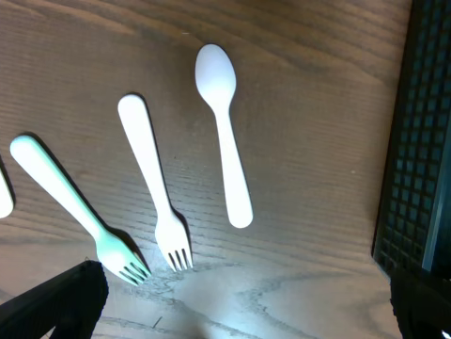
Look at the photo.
Query: If a tool sits on the right side of the white fork at (171, 234) in the camera's view and pushes it sideways, will the white fork at (171, 234) move away from the gripper?
Result: Yes.
Query: Trimming the image from the top edge downward, which of the white spoon at (215, 73) or the white fork at (171, 234) stays visible longer?
Result: The white fork.
